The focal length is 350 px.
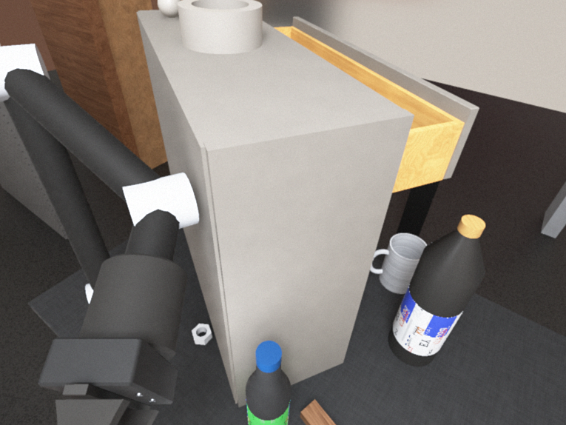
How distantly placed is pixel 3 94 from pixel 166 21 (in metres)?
0.298

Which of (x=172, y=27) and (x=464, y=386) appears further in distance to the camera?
(x=464, y=386)

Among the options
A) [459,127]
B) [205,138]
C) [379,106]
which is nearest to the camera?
[205,138]

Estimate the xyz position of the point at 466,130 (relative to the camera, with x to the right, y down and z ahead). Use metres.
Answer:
(0.215, -0.096, 0.405)

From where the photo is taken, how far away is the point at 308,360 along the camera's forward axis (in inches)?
22.32

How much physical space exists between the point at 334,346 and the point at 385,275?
0.239 metres

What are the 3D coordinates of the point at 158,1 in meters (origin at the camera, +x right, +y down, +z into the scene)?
(-0.205, -0.350, 0.575)

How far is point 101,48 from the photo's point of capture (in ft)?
6.699

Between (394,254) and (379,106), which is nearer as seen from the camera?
(379,106)

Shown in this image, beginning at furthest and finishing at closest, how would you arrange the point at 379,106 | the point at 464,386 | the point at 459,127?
the point at 464,386 → the point at 459,127 → the point at 379,106

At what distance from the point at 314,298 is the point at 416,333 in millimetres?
233

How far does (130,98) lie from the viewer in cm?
238.3

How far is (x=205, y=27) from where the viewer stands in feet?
1.418

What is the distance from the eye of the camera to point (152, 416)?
278mm

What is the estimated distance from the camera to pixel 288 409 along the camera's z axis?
46.9cm

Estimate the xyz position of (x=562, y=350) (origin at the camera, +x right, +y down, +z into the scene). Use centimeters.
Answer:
(53.4, 26.4, 66.1)

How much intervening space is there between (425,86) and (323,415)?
503mm

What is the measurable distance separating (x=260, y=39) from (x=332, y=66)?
118mm

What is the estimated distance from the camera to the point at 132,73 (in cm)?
231.8

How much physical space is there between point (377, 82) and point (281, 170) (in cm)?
29.6

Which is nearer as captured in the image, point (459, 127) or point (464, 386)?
point (459, 127)

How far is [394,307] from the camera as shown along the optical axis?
2.376ft

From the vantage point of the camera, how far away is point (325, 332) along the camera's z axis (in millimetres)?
528
